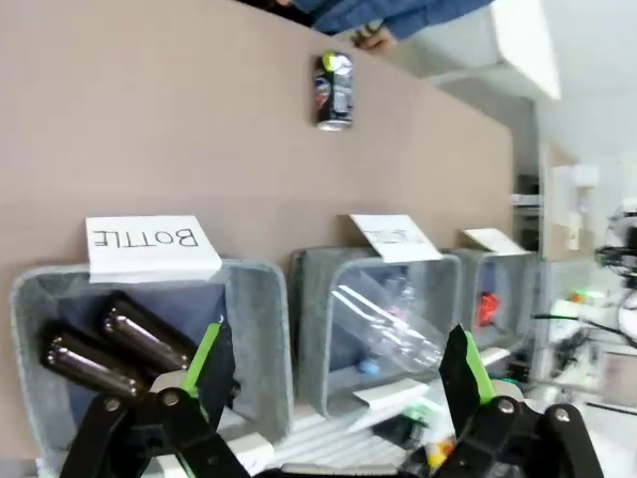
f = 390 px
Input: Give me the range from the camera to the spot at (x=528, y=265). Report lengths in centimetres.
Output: 84.1 cm
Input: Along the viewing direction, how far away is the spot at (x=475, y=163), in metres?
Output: 0.841 m
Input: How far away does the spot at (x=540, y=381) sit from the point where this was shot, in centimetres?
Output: 160.1 cm
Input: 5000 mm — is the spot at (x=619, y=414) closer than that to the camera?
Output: Yes
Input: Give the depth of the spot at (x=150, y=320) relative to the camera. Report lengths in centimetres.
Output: 37.8 cm
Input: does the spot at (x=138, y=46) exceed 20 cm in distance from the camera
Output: Yes
